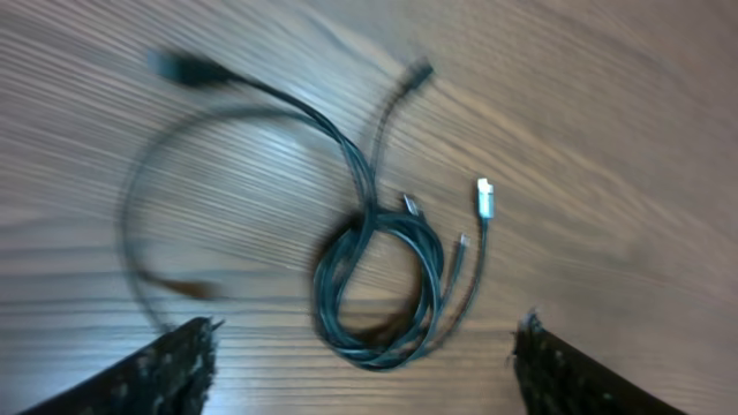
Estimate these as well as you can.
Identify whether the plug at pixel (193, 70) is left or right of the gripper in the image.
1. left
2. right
1. left
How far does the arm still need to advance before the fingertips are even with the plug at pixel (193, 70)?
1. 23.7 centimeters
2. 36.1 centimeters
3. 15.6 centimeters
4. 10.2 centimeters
3. 15.6 centimeters
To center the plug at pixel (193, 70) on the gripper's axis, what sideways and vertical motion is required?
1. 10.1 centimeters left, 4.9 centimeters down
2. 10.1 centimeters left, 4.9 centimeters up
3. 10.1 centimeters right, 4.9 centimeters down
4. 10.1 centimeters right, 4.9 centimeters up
2. 10.1 centimeters left, 4.9 centimeters up
